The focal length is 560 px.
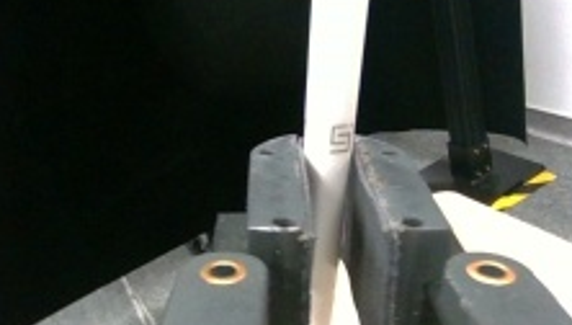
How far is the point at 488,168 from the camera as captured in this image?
1.68 meters

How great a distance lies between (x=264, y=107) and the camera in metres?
1.57

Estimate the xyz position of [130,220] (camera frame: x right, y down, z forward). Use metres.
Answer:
(-0.416, 0.154, 1.491)

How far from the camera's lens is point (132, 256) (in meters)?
1.54

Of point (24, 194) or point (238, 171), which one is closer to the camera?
point (24, 194)

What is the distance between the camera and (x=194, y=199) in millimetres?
1575

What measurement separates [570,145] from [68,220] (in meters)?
1.49

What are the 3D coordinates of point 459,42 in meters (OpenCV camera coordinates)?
(0.472, -0.326, 1.519)

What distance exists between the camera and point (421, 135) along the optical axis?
1.89 m

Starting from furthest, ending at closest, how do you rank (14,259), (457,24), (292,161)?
(457,24) → (14,259) → (292,161)

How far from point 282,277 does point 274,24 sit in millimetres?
1456

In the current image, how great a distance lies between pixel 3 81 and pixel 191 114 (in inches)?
18.03

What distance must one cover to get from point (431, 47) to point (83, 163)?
1.03 metres

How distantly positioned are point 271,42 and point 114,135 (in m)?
0.48

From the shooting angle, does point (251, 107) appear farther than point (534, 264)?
Yes

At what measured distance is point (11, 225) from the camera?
4.356 feet

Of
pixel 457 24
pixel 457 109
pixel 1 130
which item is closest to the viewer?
pixel 1 130

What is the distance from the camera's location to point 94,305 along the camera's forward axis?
1582mm

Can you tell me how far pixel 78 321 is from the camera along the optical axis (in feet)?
5.04

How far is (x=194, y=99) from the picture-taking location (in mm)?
1450

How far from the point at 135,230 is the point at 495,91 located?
1.07 meters

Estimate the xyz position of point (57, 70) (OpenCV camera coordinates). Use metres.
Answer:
(-0.514, -0.206, 1.243)

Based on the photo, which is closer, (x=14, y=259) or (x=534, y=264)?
(x=534, y=264)
